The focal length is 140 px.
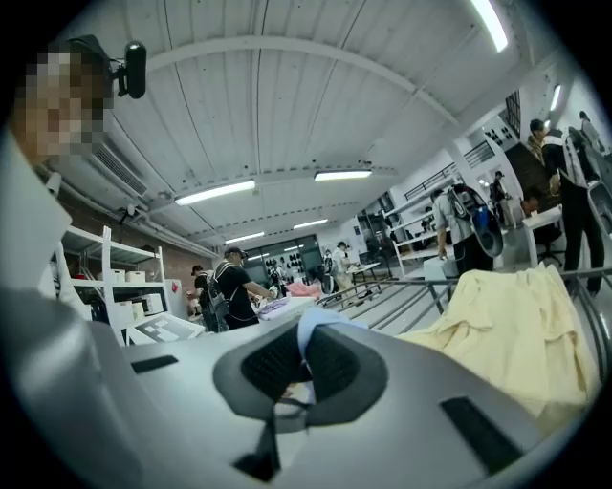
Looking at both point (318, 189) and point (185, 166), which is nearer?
point (185, 166)

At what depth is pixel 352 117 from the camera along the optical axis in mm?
1560

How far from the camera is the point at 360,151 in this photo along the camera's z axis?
2.334 metres

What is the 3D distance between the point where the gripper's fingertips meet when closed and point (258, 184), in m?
2.522

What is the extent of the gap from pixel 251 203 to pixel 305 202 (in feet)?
4.975

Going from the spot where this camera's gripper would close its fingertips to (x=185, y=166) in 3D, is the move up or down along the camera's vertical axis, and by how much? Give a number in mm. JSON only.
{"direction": "up", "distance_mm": 1173}

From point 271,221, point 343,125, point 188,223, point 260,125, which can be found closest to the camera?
point 260,125

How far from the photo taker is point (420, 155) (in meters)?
2.511

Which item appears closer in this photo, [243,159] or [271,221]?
[243,159]

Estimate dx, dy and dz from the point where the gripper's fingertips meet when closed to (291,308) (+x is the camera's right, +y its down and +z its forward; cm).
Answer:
(-17.6, 59.6, 131.2)

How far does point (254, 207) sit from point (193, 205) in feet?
4.604

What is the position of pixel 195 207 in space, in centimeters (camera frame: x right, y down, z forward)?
(-232.2, -80.4, 244.6)

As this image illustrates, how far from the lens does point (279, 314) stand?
1.333 meters

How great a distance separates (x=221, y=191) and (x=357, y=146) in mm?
2374

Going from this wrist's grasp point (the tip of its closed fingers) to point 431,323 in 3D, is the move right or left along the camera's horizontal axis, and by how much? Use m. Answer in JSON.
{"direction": "right", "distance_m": 1.563}

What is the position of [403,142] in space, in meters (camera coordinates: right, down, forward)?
(1.902, -2.105, 2.209)

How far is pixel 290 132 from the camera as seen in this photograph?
5.322ft

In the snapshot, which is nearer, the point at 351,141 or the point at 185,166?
the point at 185,166

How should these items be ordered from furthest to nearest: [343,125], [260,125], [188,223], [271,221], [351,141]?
1. [271,221]
2. [188,223]
3. [351,141]
4. [343,125]
5. [260,125]

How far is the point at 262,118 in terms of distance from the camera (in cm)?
131.1

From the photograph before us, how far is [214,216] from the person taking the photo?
307.0cm

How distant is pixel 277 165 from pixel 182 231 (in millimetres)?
3140

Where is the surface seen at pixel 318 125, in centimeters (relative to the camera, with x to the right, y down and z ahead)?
(13.8, -165.8, 161.3)

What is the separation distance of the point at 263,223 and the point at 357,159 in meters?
3.138

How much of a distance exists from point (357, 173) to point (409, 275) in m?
2.820

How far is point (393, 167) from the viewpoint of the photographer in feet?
10.275

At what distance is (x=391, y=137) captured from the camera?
6.630ft
